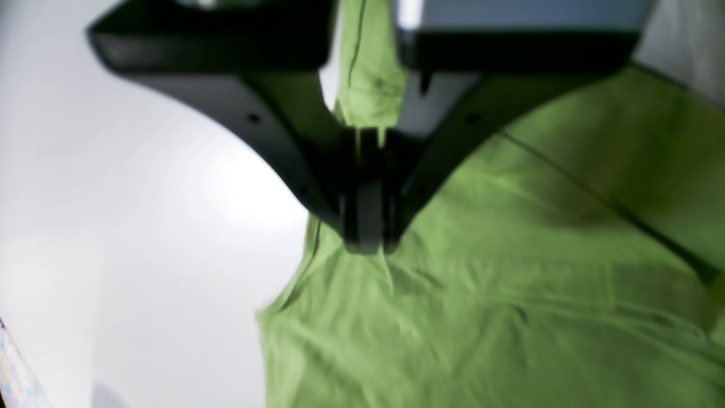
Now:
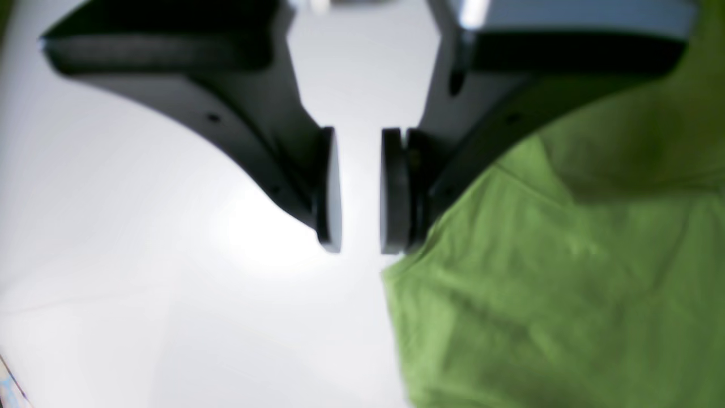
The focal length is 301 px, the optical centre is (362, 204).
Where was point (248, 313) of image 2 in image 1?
[172, 244]
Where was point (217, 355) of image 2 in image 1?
[148, 283]
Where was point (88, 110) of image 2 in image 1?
[41, 44]
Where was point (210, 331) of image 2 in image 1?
[142, 260]
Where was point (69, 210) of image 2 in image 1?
[28, 144]
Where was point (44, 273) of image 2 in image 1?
[12, 207]
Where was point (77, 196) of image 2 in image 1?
[33, 130]
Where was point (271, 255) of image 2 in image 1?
[189, 186]
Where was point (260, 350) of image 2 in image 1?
[183, 279]
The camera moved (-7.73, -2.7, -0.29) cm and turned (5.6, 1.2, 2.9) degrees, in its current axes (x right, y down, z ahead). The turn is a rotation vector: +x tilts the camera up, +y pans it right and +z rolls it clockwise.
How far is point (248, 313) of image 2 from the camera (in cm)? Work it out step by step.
Same point in image 1: (172, 244)
Lens distortion: small
With the camera's turn undone = (172, 244) rotated by (-5.6, -1.2, -2.9) degrees = (162, 285)
Disparity in x = 162 − 248 = -86 px
Pixels from centre = 162 − 362 = -200 px
Depth = (focal length × move right − pixels from centre × move ahead) / disparity = (301 × (-7.73) − (-200) × (-0.29)) / (-86) = (-2326.73 − 58) / (-86) = -2384.73 / (-86) = 27.7 cm
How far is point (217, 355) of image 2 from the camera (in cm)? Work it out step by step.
Same point in image 1: (148, 283)
Lens distortion: small
With the camera's turn undone = (148, 283) rotated by (-5.6, -1.2, -2.9) degrees = (136, 328)
Disparity in x = 136 − 217 = -81 px
Pixels from centre = 136 − 362 = -226 px
Depth = (focal length × move right − pixels from centre × move ahead) / disparity = (301 × (-7.73) − (-226) × (-0.29)) / (-81) = (-2326.73 − 65.54) / (-81) = -2392.27 / (-81) = 29.5 cm
